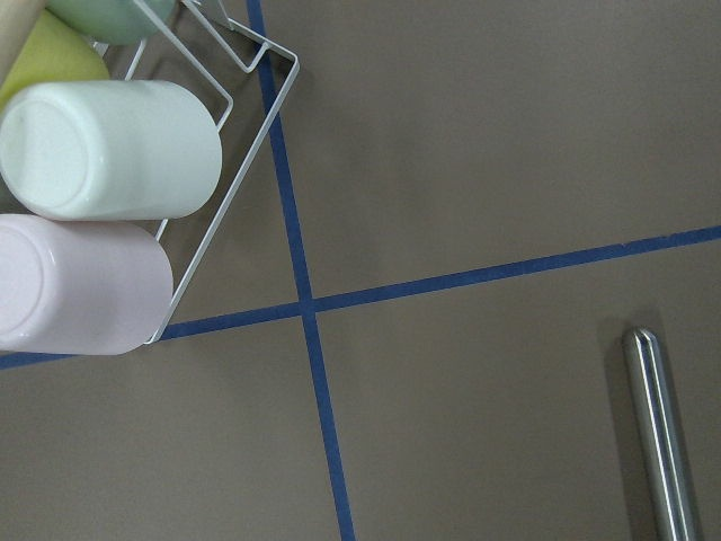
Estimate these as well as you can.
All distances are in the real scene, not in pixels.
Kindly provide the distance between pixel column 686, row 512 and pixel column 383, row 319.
about 25.2 cm
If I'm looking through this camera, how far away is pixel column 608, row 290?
about 37.8 cm
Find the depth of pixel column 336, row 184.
about 37.4 cm
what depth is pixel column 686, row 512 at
about 36.6 cm
